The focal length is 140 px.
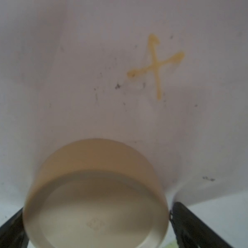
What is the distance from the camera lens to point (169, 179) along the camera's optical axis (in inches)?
3.69

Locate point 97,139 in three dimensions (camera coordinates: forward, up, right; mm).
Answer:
(77, -8, -15)

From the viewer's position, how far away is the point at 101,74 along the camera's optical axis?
67 millimetres

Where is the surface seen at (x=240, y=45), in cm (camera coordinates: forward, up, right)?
(7.2, 3.2, 5.1)

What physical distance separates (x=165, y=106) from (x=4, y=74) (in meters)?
0.08

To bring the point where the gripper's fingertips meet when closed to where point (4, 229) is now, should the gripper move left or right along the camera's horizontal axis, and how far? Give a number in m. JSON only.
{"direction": "left", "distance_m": 0.045}

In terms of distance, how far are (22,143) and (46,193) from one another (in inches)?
1.21

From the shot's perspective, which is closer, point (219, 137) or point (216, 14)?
point (216, 14)

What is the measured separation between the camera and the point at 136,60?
0.222 ft

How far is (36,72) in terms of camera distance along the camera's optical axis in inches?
2.44

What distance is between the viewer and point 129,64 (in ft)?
0.22

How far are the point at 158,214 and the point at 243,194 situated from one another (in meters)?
0.07

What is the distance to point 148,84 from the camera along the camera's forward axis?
0.237ft

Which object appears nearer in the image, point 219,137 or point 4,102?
point 4,102

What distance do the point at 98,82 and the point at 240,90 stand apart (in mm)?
71

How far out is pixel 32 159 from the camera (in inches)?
2.97

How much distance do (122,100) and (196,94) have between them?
37mm

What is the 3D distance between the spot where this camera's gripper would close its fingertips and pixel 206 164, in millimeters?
71

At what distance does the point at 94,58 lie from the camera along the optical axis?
64 mm

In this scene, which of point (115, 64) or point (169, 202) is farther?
point (169, 202)

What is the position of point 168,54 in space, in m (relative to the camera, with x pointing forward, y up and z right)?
(0.069, 0.029, 0.019)

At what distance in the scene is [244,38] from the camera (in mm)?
72

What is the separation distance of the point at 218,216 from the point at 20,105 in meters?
0.15

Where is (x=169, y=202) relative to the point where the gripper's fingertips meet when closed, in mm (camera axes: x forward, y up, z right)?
(9, 3, 45)
